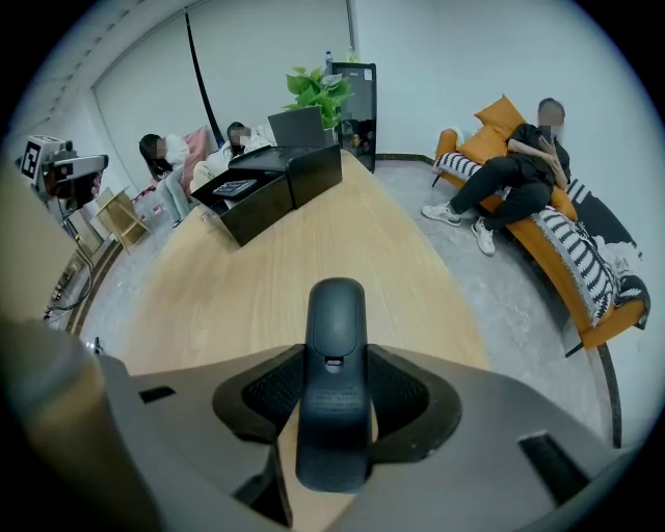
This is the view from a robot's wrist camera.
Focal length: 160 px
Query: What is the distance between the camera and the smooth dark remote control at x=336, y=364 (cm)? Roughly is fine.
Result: 10 centimeters.
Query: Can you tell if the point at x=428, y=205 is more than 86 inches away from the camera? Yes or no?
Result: no
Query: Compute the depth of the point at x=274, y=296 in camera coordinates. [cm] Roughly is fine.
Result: 16 centimeters or so.
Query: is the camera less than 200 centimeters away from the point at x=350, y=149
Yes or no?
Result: yes
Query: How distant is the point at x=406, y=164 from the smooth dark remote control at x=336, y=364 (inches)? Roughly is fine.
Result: 95 inches or so.
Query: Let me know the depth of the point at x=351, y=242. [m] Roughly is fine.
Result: Maybe 0.20 meters.
